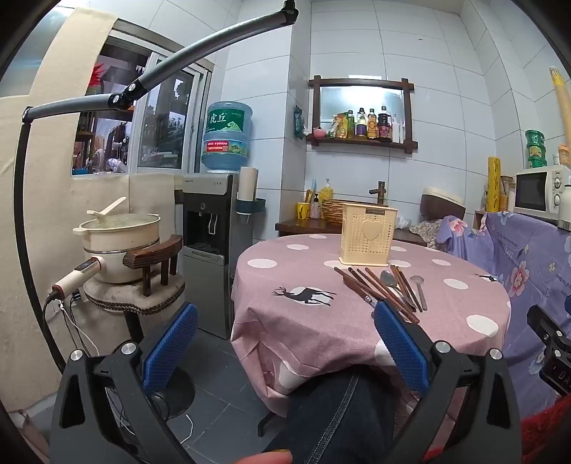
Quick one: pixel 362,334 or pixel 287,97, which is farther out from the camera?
pixel 287,97

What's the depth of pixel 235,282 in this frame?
about 45.9 centimeters

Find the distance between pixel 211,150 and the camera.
about 101.7 centimeters

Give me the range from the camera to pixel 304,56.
about 118.4 centimeters

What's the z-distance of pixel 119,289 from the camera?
about 47.0 centimeters

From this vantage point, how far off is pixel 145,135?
about 85.0 centimeters

